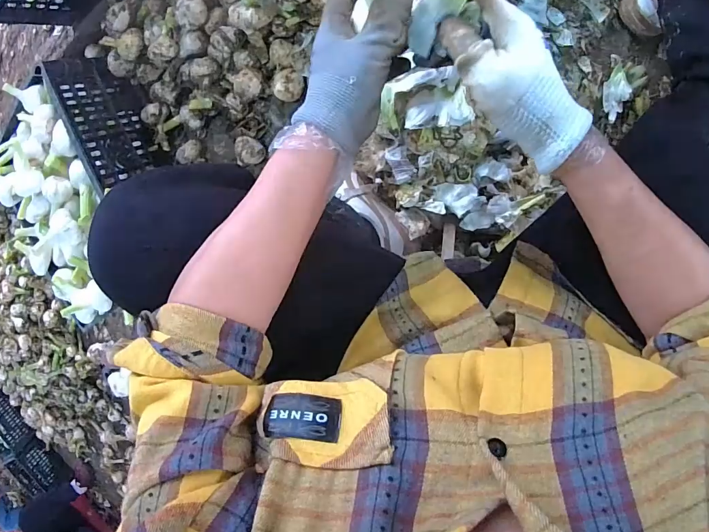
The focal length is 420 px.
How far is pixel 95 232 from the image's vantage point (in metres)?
0.302

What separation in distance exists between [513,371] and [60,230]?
665 millimetres

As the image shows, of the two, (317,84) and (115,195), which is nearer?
(317,84)

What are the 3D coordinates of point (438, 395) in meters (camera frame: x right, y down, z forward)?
(0.047, 0.075, 0.229)

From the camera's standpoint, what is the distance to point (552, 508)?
162mm

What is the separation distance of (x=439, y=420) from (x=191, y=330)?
16.8 cm

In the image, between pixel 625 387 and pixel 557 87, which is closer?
pixel 625 387

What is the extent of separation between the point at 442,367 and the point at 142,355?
0.194 meters

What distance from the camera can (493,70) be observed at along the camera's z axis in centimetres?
22.0

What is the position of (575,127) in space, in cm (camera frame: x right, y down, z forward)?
(13.7, -8.4, 22.5)

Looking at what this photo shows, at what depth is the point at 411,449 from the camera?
20.9 cm

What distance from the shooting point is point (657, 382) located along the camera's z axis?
186 millimetres

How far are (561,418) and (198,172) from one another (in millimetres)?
295

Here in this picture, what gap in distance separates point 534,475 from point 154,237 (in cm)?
30.2

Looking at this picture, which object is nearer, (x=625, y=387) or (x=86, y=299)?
(x=625, y=387)

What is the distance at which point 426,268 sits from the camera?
0.385m

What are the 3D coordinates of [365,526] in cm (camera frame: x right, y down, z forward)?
(0.4, 12.6, 17.5)

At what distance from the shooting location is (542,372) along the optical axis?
0.733 feet

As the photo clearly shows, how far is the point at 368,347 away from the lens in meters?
0.353

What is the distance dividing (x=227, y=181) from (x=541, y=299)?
27.0cm

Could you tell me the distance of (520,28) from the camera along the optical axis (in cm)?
21.6

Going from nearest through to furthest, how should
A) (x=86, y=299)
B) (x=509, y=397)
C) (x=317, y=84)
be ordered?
(x=509, y=397) → (x=317, y=84) → (x=86, y=299)

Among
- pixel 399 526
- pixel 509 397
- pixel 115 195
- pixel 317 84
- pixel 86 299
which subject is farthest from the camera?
pixel 86 299
